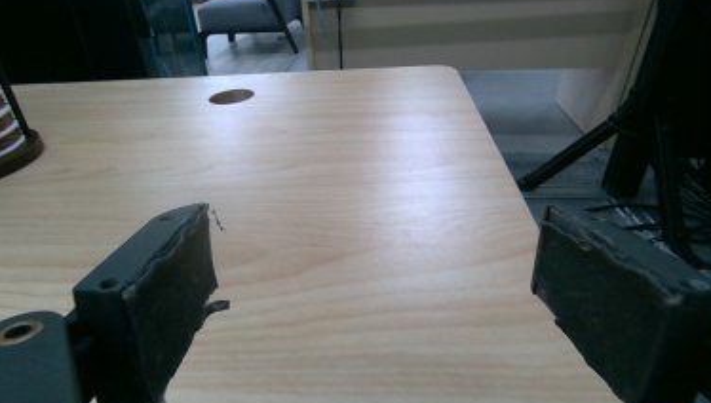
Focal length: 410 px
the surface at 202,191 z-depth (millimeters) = 283
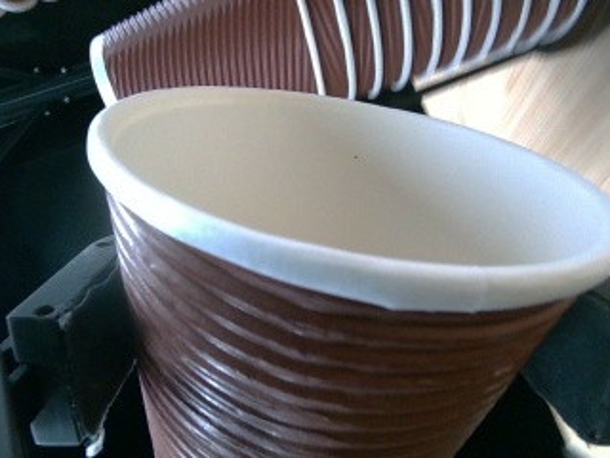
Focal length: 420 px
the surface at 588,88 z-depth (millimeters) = 237
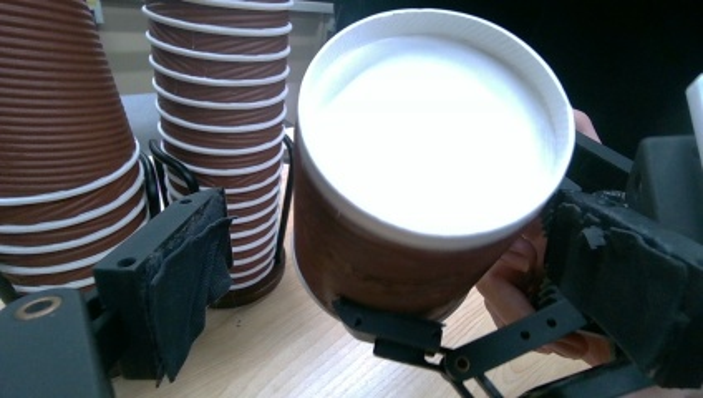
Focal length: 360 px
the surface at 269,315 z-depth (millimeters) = 301
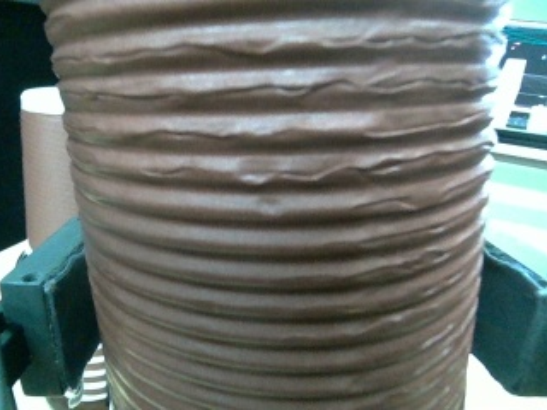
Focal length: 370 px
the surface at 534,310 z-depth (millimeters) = 69
